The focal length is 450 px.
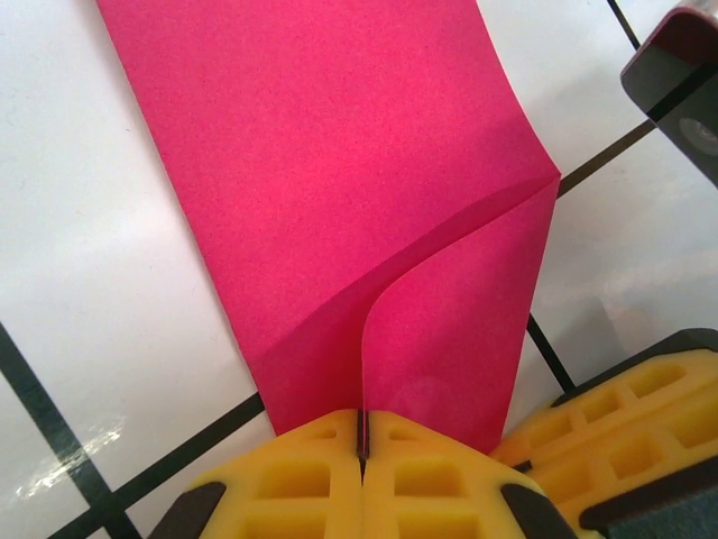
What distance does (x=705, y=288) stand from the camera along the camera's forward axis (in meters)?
0.144

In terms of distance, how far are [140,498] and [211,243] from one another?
0.050 meters

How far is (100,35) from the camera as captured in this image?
93 mm

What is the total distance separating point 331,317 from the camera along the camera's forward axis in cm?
9.8

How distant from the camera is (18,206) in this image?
3.26 inches

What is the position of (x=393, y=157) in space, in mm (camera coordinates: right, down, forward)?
(9, -28, 110)

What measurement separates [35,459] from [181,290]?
0.038 meters

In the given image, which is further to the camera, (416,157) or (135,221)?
(416,157)

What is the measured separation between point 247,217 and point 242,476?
0.052m

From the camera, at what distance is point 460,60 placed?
0.404ft

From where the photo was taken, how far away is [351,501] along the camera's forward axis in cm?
6.1

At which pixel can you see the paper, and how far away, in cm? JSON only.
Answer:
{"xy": [325, 191], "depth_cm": 10.2}

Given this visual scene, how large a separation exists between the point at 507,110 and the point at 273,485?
0.113m

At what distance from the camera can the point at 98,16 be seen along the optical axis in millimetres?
94

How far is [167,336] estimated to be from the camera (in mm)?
88

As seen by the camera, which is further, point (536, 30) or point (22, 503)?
point (536, 30)

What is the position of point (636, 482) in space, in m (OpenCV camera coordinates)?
(0.042, 0.032, 0.066)

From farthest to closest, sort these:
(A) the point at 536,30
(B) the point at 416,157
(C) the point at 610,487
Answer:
(A) the point at 536,30 → (B) the point at 416,157 → (C) the point at 610,487
